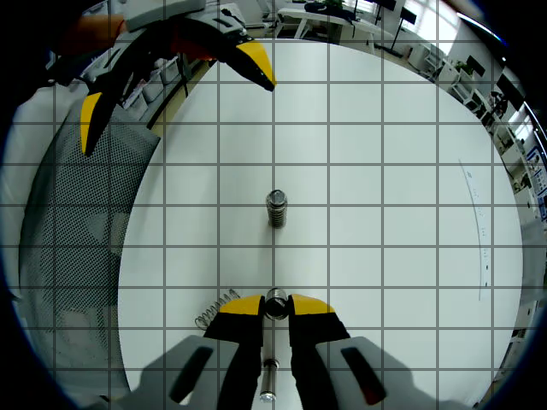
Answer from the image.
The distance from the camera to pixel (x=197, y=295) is 6 in.
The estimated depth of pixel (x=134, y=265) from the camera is 6 in.
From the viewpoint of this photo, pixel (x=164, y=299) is 6 in away.
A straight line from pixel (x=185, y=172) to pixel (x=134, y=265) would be 5 in long.
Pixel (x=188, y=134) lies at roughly 9 in from the camera.
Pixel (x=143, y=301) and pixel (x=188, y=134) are 9 in apart.
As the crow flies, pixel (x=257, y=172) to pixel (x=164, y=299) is 7 in.
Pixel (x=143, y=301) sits 6 in from the camera.
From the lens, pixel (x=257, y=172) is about 8 in away.
